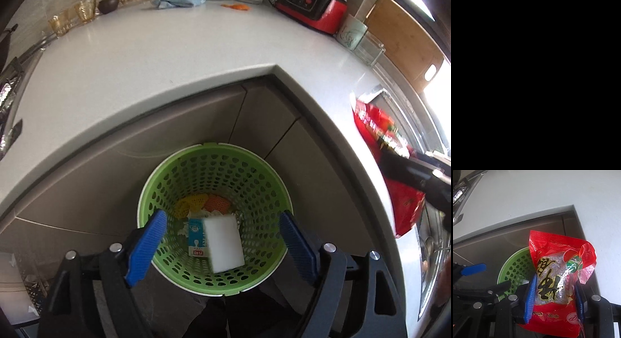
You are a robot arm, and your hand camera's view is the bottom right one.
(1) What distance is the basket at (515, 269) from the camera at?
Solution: 0.457 m
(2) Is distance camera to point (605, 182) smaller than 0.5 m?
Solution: Yes
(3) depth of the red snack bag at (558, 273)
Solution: 0.113 m
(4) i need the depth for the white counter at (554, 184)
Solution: 0.297 m
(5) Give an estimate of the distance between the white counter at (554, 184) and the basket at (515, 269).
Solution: 0.330 m
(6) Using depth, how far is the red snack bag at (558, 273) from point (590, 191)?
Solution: 0.246 m
